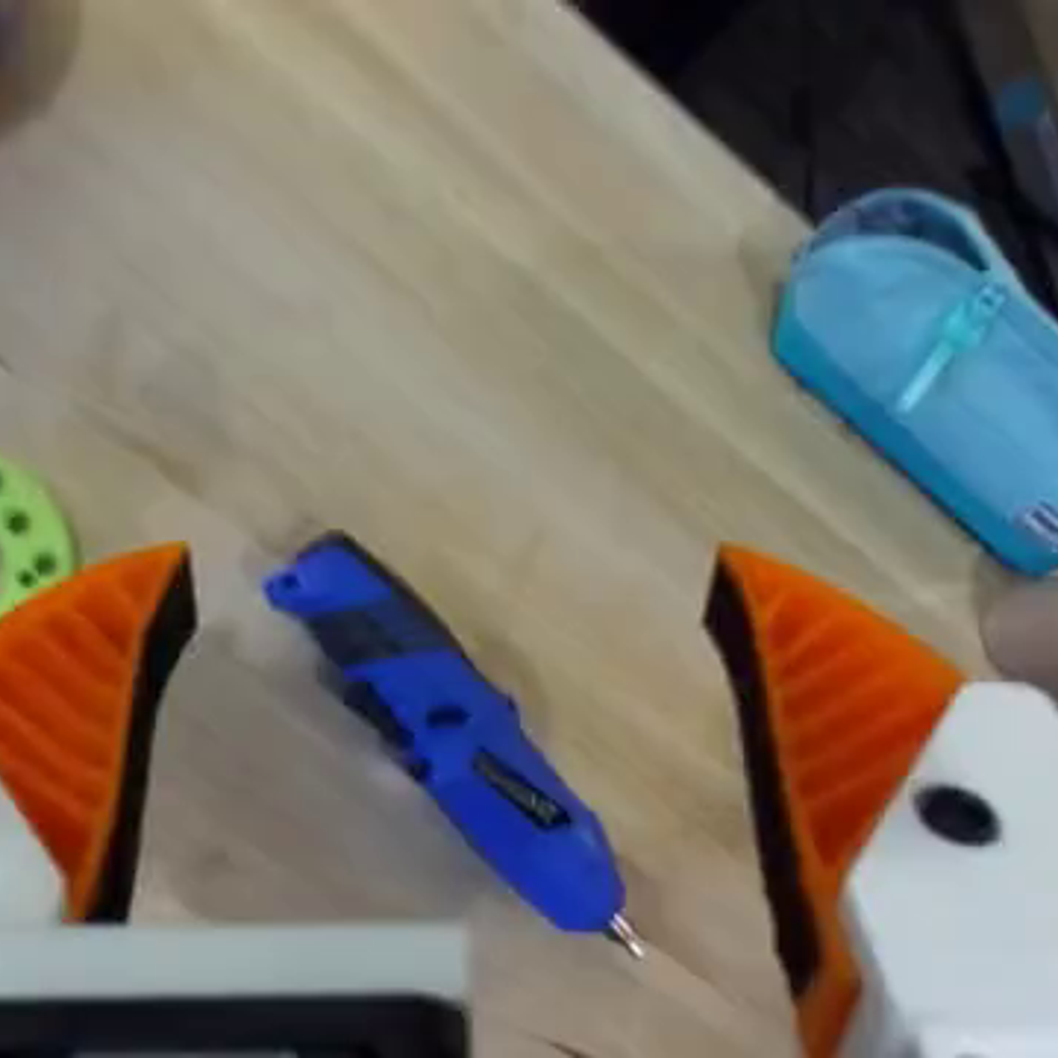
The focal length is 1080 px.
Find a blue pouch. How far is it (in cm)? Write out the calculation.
Pixel: (988, 371)
Edge pixels: (903, 472), (1055, 321)
Span in the image = √((1055 - 903)² + (472 - 321)²) = 214 px
Physical span ≈ 10.4 cm
Depth = focal length × physical span / span in the image = 1080 × 10.4 / 214 = 52.5 cm
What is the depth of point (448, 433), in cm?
50.3
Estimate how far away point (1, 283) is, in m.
0.45
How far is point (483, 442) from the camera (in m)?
0.51
